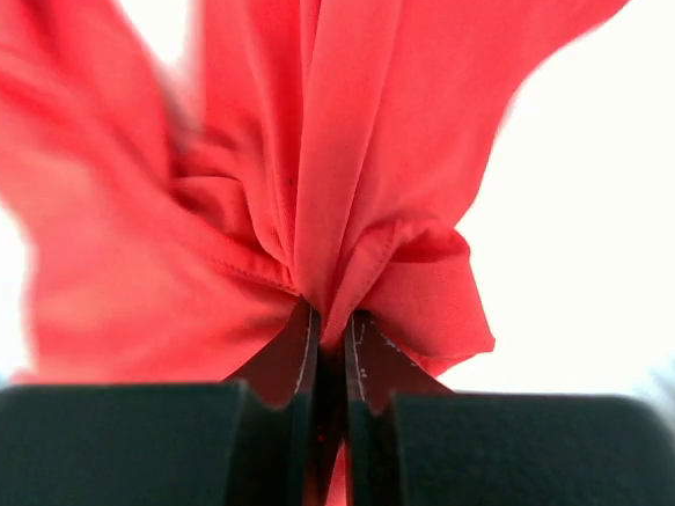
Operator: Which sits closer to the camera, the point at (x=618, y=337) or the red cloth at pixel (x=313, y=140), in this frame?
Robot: the red cloth at pixel (x=313, y=140)
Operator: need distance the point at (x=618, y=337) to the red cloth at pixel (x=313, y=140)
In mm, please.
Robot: 171 mm
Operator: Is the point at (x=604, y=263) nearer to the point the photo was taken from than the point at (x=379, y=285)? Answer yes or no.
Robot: no
